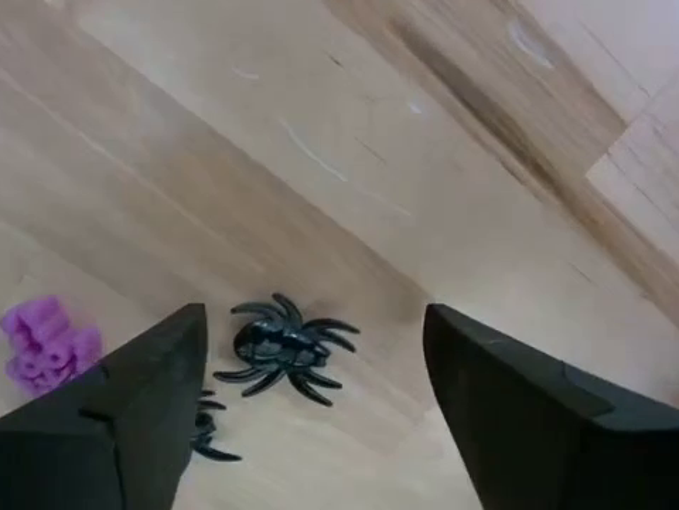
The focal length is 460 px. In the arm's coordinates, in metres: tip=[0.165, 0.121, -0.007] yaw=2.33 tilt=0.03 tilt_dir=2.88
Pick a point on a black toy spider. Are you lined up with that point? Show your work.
Black toy spider: pixel (277, 344)
Spot straight below the gripper: (327, 325)
Error right in the image ≈ -0.012 m
Error up in the image ≈ -0.004 m
Image right, in the arm's axes = (cos(yaw), sin(yaw)) = (cos(2.33), sin(2.33)) = (-0.688, 0.725)
Image up, in the arm's axes = (-sin(yaw), cos(yaw)) = (-0.725, -0.688)
Move = error right × image right + error up × image up = -0.012 × (-0.688, 0.725) + (-0.004) × (-0.725, -0.688) = (0.011, -0.006) m
Goal = tip + move = (0.165, 0.121) + (0.011, -0.006) = (0.176, 0.115) m
Distance to move = √(0.011² + (-0.006)²) = 0.013 m
Lined up (within 0.02 m)? 0.013 < 0.02, so yes
